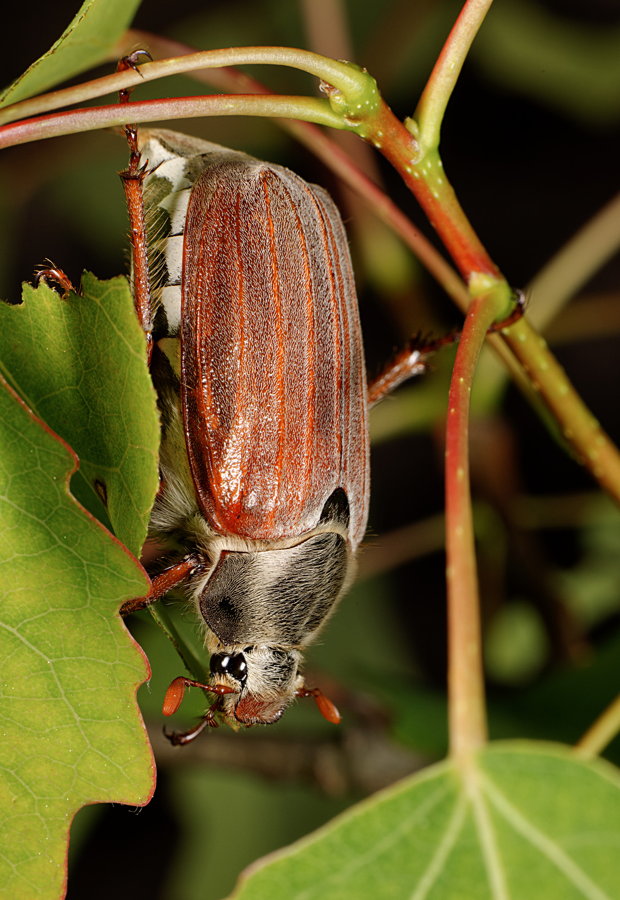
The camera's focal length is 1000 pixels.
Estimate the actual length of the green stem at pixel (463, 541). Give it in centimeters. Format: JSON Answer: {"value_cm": 2.0}
